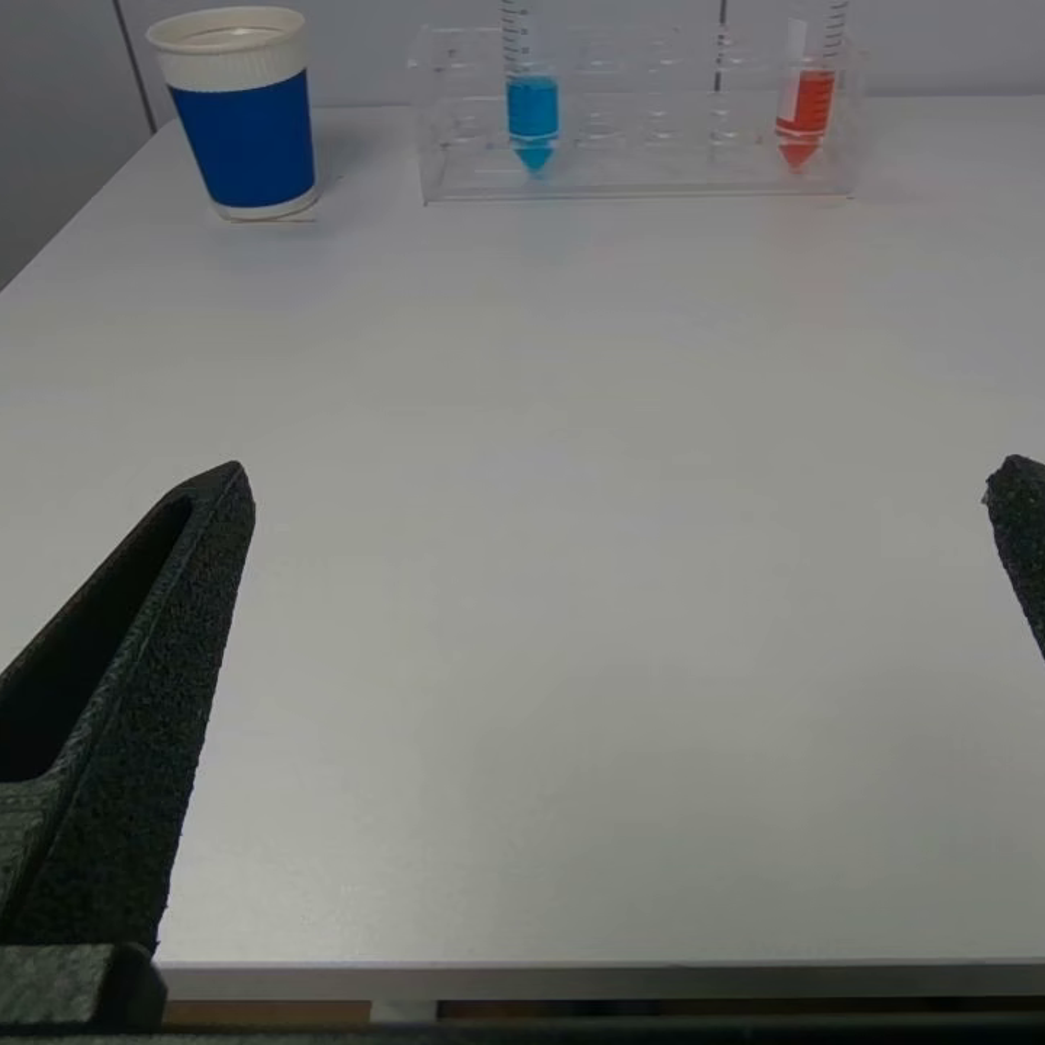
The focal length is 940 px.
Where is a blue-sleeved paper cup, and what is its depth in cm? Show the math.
Position in the image: (228, 48)
Edges: (181, 118), (308, 108)
Size in the image = √((308 − 181)² + (118 − 108)²) = 127 px
Actual size ≈ 6.3 cm
Depth = focal length × actual size / size in the image = 940 × 6.3 / 127 = 46.6 cm
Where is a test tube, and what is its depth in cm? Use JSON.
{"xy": [526, 70], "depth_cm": 51.2}
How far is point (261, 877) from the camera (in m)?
0.22
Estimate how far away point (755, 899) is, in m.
0.22
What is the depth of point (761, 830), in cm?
22.9
